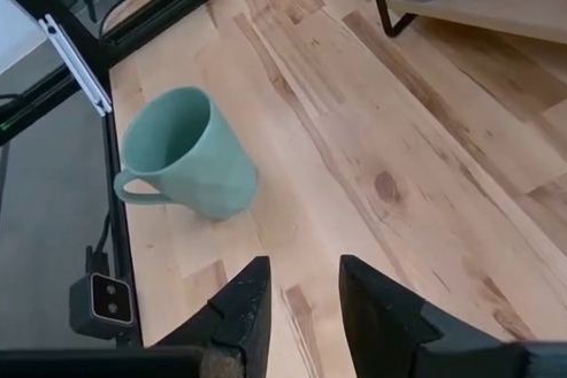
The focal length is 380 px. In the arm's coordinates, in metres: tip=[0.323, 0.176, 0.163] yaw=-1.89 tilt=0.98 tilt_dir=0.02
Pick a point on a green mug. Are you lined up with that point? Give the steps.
Green mug: pixel (171, 145)
Where the gripper would land if lowered straight down: (406, 360)
Offset right in the image ≈ -0.166 m
Offset up in the image ≈ 0.188 m
Image right, in the arm's axes = (cos(yaw), sin(yaw)) = (cos(-1.89), sin(-1.89)) = (-0.314, -0.949)
Image up, in the arm's axes = (-sin(yaw), cos(yaw)) = (0.949, -0.314)
Move = offset right * image right + offset up * image up = -0.166 * (-0.314, -0.949) + 0.188 * (0.949, -0.314) = (0.231, 0.099) m
New position = tip + move = (0.323, 0.176) + (0.231, 0.099) = (0.554, 0.275) m
Length of the move = sqrt(0.231^2 + 0.099^2) = 0.251 m
Lined up (within 0.02 m)? 0.251 >= 0.02, so no
